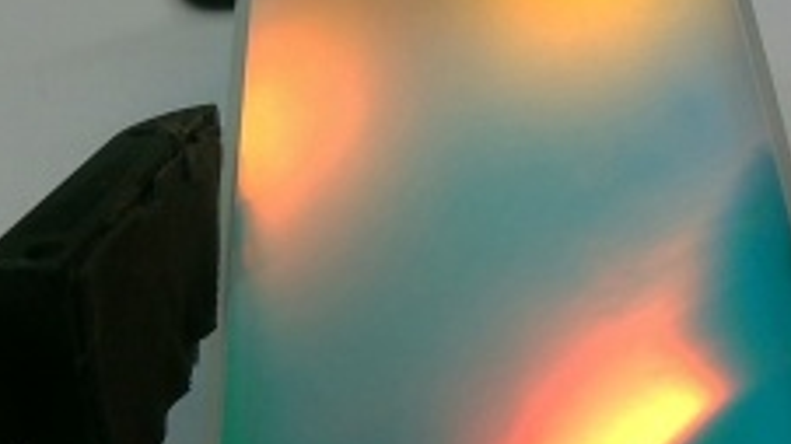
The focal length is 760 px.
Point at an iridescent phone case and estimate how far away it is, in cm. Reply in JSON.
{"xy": [530, 375], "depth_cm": 7.8}
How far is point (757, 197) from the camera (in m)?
0.087
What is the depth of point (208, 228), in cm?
8.2
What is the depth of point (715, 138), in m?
0.090
